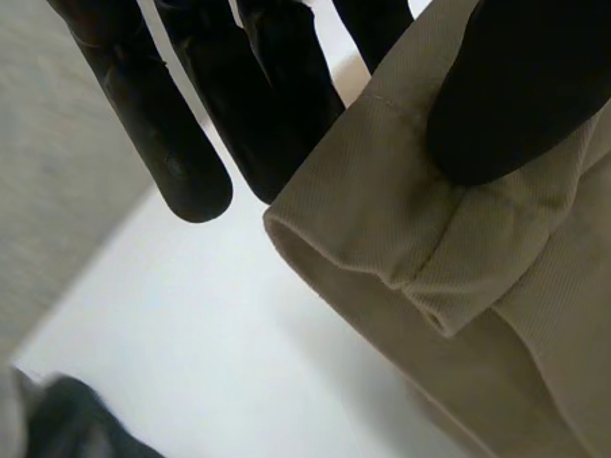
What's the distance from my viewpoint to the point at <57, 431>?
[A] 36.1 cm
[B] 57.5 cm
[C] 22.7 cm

[A]

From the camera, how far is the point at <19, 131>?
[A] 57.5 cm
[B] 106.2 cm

[A]

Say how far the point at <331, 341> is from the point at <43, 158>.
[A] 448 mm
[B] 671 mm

[A]

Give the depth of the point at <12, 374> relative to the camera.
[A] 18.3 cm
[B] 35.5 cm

[B]

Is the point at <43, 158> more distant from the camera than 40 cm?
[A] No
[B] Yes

[B]

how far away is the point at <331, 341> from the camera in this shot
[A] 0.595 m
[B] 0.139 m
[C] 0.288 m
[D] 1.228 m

[C]

